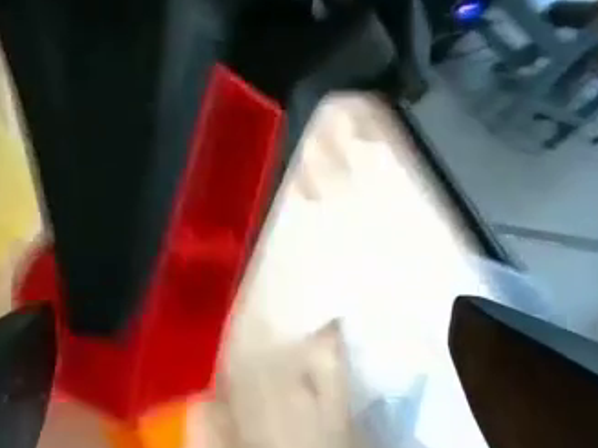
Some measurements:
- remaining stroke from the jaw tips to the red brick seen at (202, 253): 1.4 cm
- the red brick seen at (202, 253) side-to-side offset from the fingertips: left 1.3 cm
